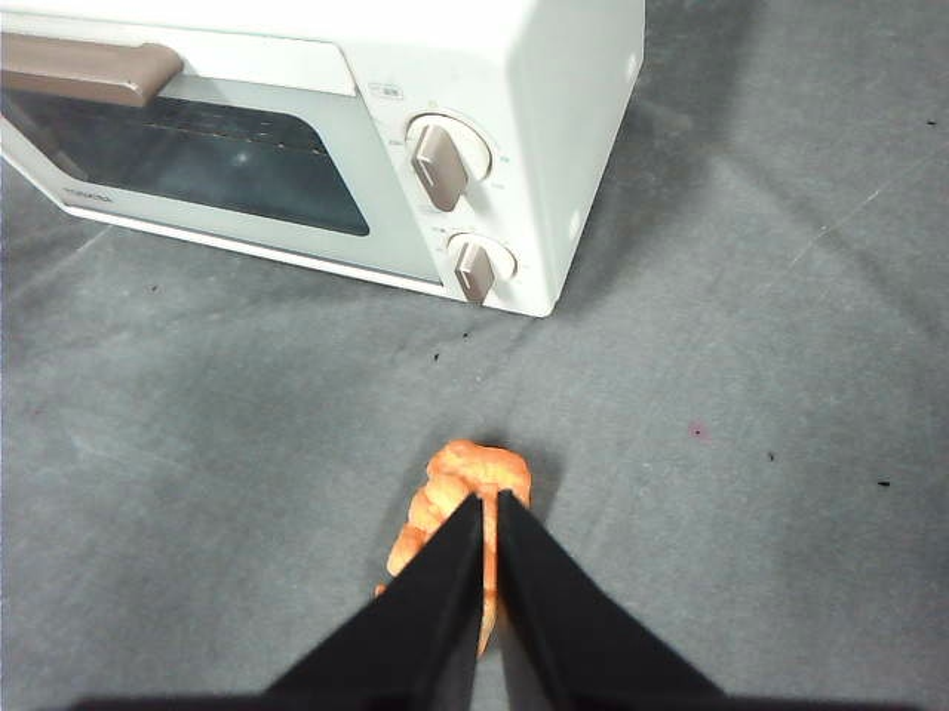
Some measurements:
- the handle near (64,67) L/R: left
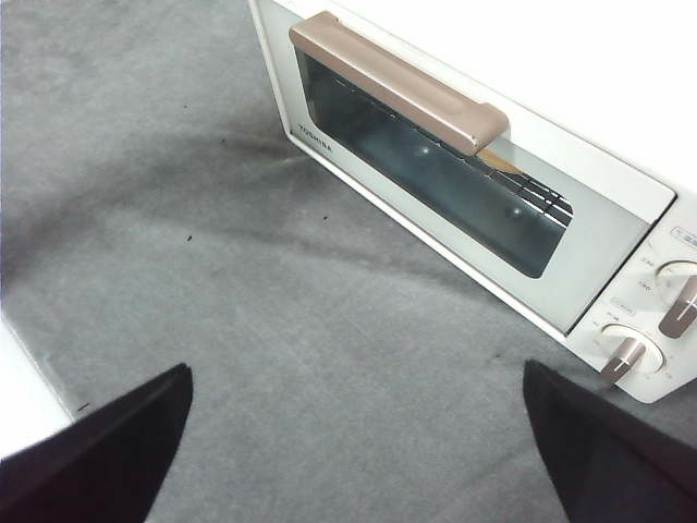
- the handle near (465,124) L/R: right
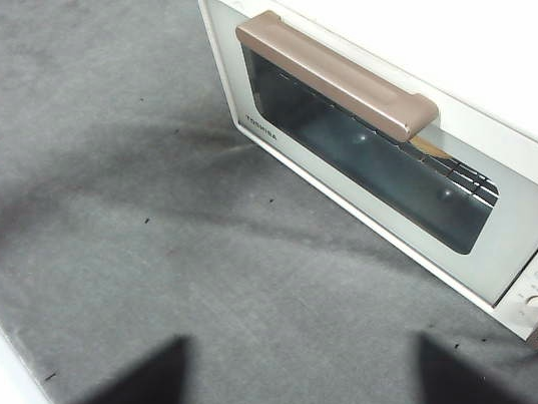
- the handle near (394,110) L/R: right
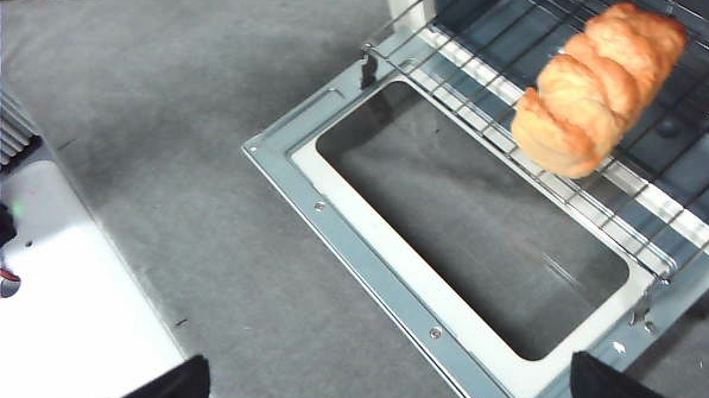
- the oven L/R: right
